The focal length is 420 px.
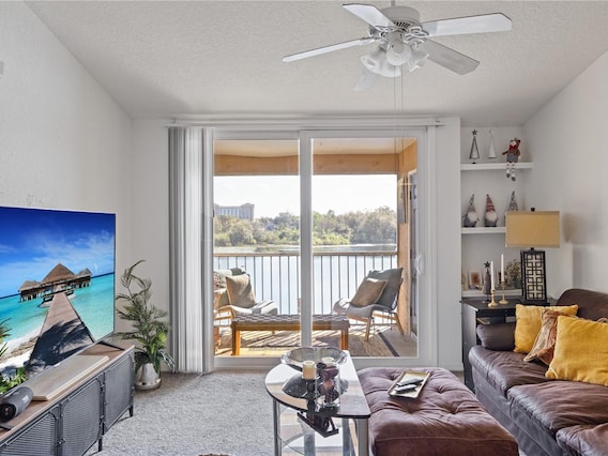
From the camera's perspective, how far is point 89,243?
8.82 ft

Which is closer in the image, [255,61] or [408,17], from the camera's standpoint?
[408,17]

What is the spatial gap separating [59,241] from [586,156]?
370 centimetres

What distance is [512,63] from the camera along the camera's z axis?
301cm

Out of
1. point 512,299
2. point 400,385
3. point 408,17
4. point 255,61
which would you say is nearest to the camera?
point 408,17

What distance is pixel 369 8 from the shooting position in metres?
1.63

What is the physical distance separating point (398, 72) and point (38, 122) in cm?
212

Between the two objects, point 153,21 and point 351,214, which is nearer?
point 153,21

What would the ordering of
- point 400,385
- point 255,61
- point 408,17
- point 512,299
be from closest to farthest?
point 408,17, point 400,385, point 255,61, point 512,299

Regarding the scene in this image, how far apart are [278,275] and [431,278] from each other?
4.76ft

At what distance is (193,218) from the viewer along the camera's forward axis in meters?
3.92

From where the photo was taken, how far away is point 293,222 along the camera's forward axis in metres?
4.02

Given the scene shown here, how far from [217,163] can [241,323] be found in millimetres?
1565

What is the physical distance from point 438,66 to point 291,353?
228cm

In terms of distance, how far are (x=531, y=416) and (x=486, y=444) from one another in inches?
18.5

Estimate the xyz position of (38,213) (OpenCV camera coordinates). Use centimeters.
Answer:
(-138, -8, 220)

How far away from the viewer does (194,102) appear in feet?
12.0

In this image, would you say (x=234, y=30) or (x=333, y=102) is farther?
(x=333, y=102)

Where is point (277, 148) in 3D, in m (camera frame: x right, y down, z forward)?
(-0.25, -0.77, 4.04)

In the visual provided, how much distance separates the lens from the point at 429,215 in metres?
3.90

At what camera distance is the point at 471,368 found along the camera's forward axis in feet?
10.6

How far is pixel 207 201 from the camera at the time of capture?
393cm

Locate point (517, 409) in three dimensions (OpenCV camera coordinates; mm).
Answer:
(1181, 1003, 2271)
